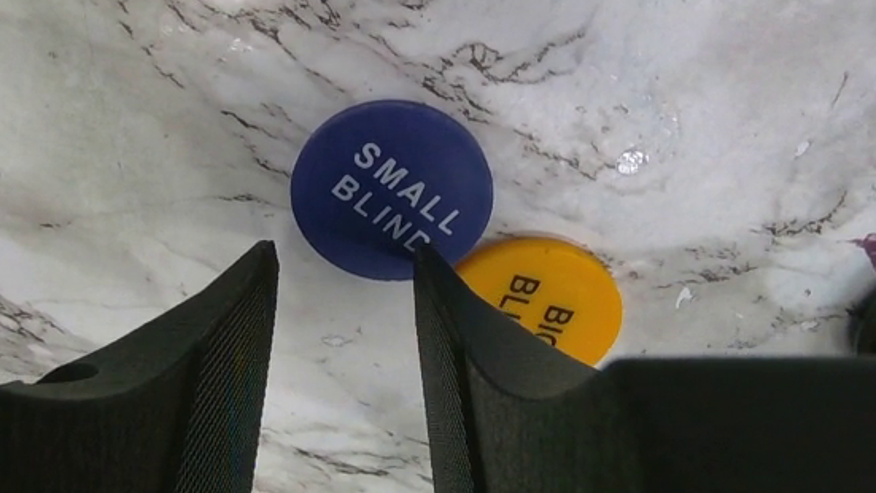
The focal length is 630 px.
The blue disc at (390, 177) measures 0.05 metres across.
